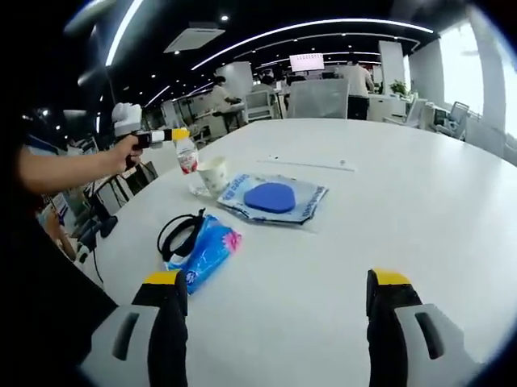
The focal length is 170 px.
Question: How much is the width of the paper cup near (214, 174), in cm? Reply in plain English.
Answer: The physical width of the paper cup near (214, 174) comes out to 6.1 centimetres.

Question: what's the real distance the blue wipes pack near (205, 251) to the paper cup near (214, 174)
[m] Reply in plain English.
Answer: The Euclidean distance from the blue wipes pack near (205, 251) to the paper cup near (214, 174) measures 0.183 metres.

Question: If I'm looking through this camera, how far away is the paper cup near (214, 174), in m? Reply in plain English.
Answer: The camera is separated from the paper cup near (214, 174) by 0.359 metres.

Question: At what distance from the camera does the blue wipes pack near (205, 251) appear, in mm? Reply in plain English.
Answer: Measured from the camera, the blue wipes pack near (205, 251) is 236 millimetres away.

